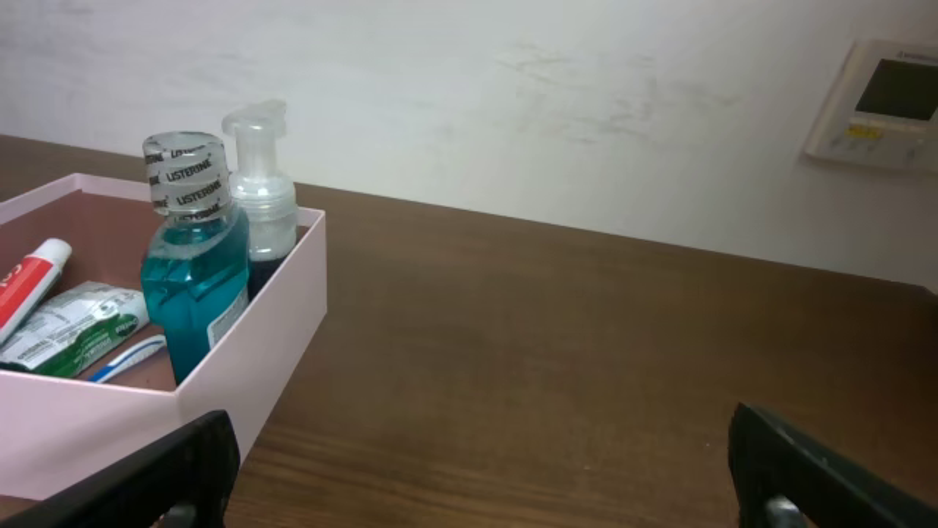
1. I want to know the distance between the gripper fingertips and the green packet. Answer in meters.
Around 0.329 meters.
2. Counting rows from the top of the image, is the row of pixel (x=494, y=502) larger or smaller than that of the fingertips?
Larger.
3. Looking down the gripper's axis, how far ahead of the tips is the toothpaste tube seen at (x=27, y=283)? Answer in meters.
Around 0.187 meters.
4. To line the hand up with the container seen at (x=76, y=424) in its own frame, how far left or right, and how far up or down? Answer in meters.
0.174 meters left, 0.082 meters down.
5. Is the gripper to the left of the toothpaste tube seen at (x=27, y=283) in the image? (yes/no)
No.
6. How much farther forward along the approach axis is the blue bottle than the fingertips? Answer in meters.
Around 0.115 meters.
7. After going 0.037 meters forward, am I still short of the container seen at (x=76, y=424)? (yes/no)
Yes.
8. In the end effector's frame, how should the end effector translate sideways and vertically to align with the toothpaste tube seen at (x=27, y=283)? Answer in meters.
0.273 meters left, 0.062 meters down.
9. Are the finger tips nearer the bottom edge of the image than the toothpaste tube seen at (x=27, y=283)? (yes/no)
Yes.
